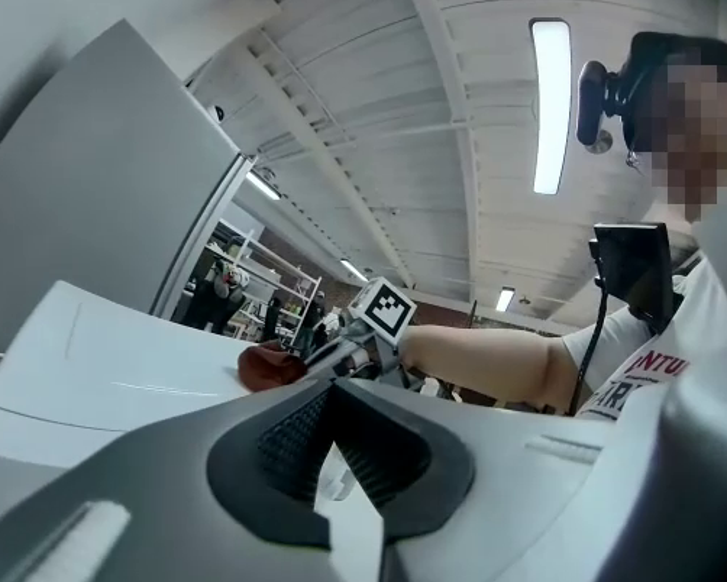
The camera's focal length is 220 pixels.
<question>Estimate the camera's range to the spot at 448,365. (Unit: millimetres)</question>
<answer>~291 millimetres</answer>
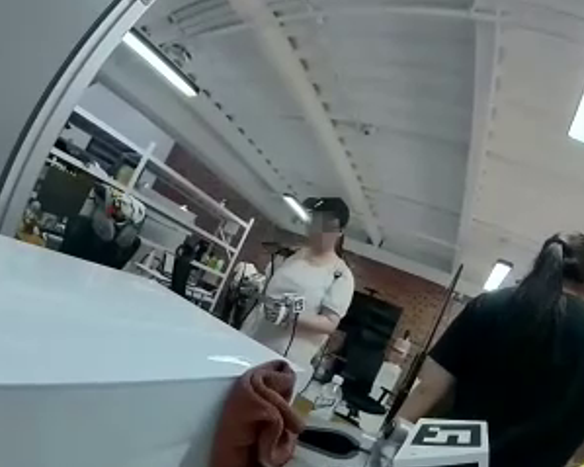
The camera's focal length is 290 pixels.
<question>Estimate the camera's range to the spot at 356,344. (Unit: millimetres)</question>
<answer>~3316 millimetres</answer>
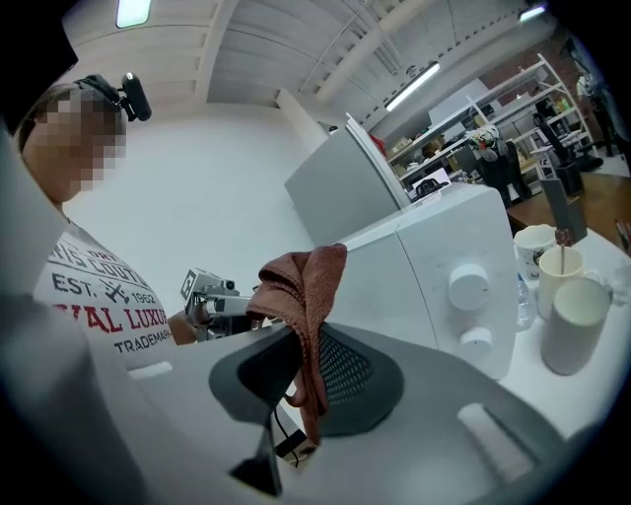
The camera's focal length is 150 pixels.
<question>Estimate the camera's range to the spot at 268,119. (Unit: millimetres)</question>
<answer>~1249 millimetres</answer>
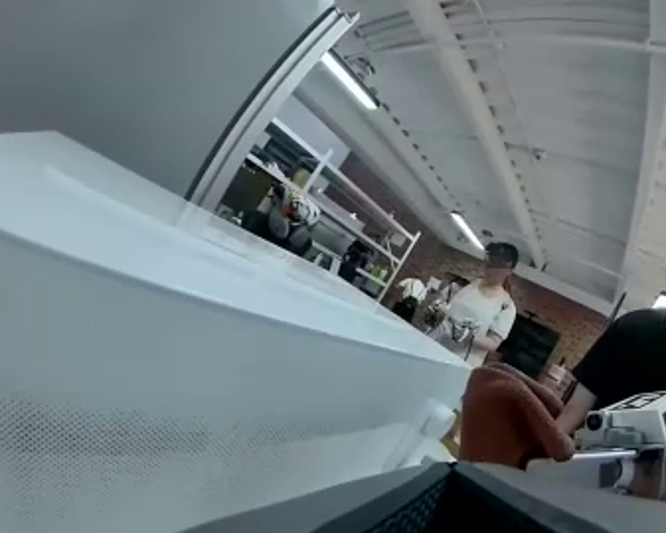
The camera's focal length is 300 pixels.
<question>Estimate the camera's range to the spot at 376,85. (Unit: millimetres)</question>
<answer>~3357 millimetres</answer>
